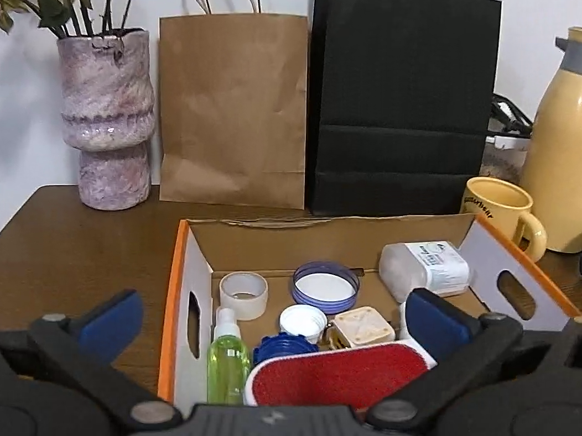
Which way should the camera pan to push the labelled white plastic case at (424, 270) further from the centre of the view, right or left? Left.
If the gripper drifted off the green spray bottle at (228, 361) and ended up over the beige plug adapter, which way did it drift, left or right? Right.
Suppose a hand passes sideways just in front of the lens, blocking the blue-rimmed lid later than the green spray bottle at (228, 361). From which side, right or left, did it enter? Left.
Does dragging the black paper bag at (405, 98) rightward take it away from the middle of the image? Yes.
